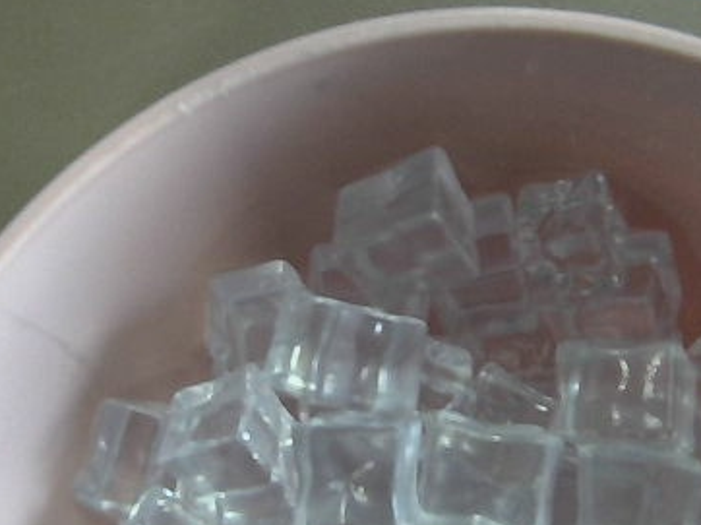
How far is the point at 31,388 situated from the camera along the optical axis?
0.542 ft

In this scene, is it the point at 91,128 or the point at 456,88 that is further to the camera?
the point at 91,128

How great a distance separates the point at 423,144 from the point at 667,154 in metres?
0.046

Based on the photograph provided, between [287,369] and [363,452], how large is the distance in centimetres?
2.2

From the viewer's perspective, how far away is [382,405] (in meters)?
0.175

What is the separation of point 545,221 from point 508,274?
1.3cm

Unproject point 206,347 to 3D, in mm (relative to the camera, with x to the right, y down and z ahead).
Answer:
(-32, 19, 201)

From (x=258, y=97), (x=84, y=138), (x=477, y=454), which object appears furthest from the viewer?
(x=84, y=138)

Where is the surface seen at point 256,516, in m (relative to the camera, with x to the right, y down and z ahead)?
(-0.018, 0.049, 0.171)

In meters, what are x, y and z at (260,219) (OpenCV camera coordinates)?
(-0.019, -0.009, 0.186)

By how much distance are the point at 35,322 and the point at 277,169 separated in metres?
0.052

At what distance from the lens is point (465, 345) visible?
0.189m

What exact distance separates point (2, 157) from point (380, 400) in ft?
0.426

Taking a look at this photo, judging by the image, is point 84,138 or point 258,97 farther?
point 84,138

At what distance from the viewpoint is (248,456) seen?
17.0 cm

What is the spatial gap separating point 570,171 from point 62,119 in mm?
135

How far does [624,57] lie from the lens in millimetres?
142

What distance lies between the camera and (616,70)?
146mm

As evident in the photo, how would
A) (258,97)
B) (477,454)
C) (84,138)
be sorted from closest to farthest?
(258,97), (477,454), (84,138)

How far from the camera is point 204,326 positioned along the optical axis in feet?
0.655

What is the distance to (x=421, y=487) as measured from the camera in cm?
17.0

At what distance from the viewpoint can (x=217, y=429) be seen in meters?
0.173
